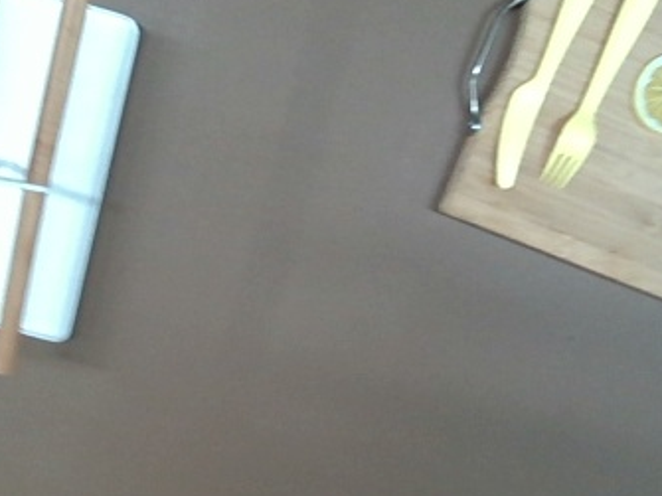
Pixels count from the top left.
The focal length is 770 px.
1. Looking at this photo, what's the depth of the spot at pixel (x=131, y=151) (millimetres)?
Around 558 mm.
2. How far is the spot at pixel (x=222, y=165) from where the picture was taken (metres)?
It's 0.569 m away.
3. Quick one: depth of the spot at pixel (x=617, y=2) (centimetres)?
That's 58.4 cm.
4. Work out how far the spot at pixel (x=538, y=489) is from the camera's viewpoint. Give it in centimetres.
64.7 cm.
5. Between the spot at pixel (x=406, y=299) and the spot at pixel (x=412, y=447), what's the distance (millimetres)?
Around 125 mm.
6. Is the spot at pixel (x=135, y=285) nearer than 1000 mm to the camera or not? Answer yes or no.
Yes
